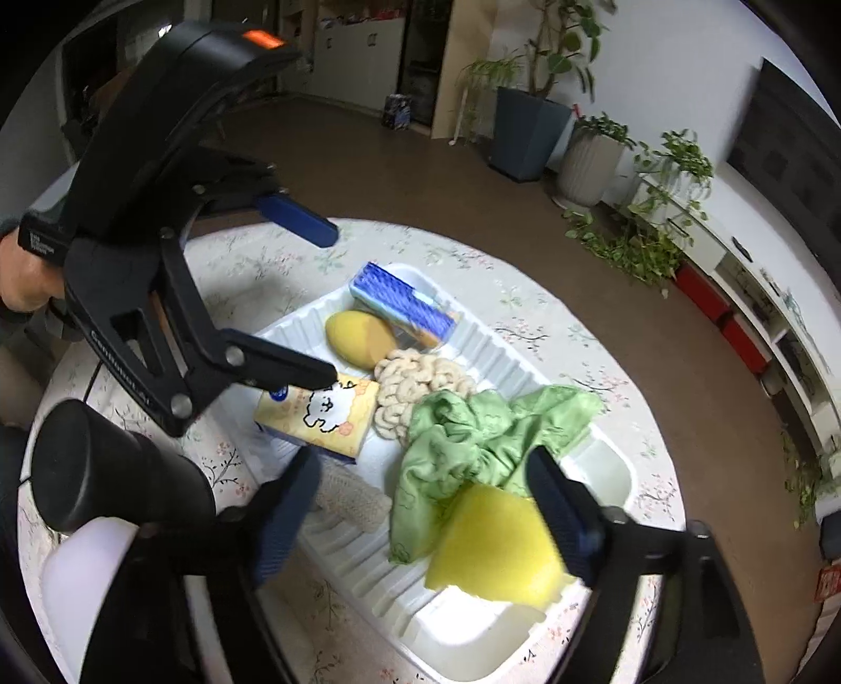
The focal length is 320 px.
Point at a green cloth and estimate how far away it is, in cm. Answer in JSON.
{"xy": [462, 442], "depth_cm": 16.2}
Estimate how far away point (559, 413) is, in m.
0.21
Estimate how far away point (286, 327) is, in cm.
22.7
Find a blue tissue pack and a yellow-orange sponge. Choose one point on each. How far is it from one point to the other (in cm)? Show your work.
Blue tissue pack: at (401, 305), depth ~ 21.9 cm
Yellow-orange sponge: at (357, 331), depth ~ 22.3 cm
Gap in the image plane ~ 3.6 cm
Depth gap = 22.3 - 21.9 = 0.4 cm
Straight-line distance = sqrt(gap in the image plane**2 + depth gap**2) = sqrt(3.6**2 + 0.4**2) = 3.6 cm
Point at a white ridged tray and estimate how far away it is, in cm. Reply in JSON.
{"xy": [472, 342], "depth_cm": 25.7}
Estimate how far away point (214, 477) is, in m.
0.18
